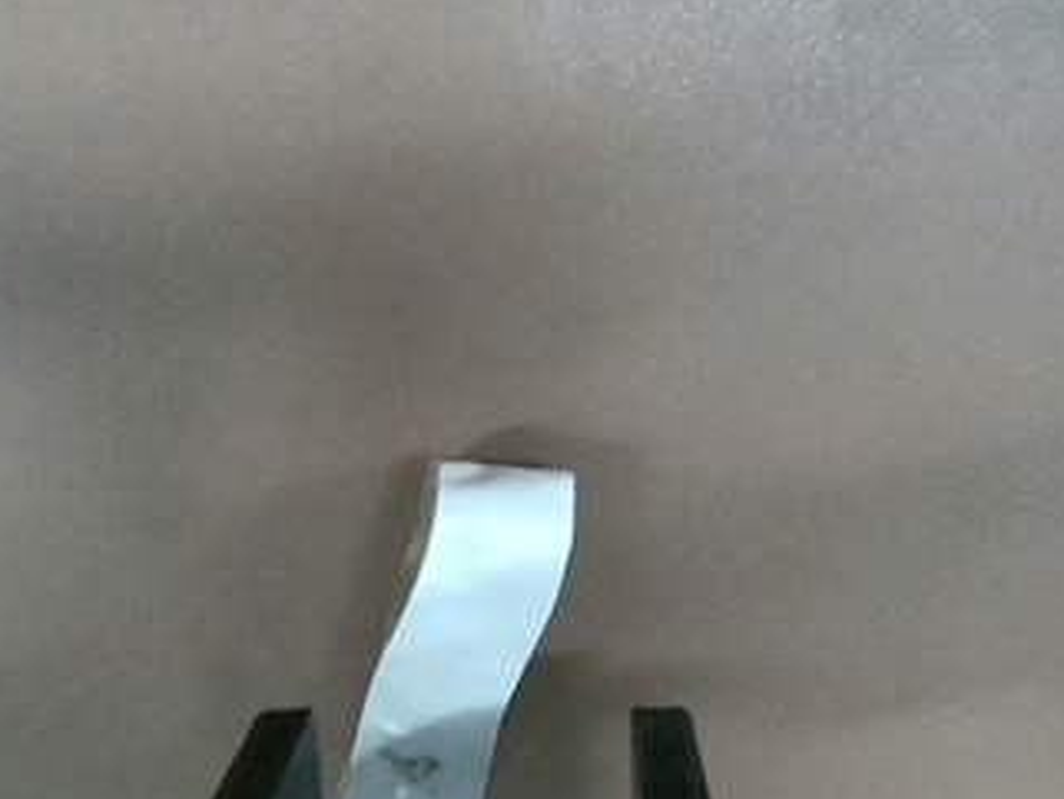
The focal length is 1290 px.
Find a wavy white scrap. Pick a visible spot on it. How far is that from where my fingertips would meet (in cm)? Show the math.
Where the fingertips would meet: pixel (474, 777), depth ≈ 16.4 cm
Wavy white scrap: pixel (445, 714), depth ≈ 16.2 cm
Forward = object depth - fingertip depth = 16.2 - 16.4 = -0.2 cm
Right of the fingertips ≈ -0.3 cm
Down from the fingertips ≈ -0.9 cm
Total distance = √(forward² + right² + down²) = √((-0.2)² + (-0.3)² + (-0.9)²) = 1.0 cm
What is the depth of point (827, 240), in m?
0.168
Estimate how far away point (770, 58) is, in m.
0.164
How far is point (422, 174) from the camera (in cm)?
16.5
